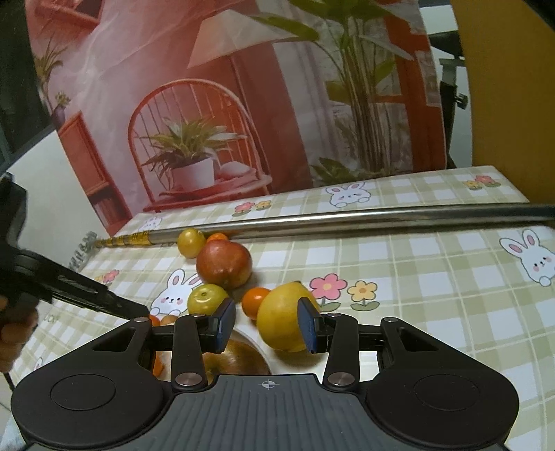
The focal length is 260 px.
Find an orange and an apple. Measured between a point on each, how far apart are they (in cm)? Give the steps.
Orange: pixel (253, 298), depth ≈ 25.6 cm
Apple: pixel (224, 263), depth ≈ 29.0 cm
Offset in the image plane ≈ 4.6 cm
Depth offset = 29.0 − 25.6 = 3.4 cm
Distance = √(offset in the image plane² + depth offset²) = √(4.6² + 3.4²) = 5.7 cm
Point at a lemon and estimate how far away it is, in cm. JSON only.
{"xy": [276, 320], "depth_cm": 20.1}
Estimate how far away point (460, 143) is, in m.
0.717
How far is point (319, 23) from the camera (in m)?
0.433
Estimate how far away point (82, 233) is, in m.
1.206
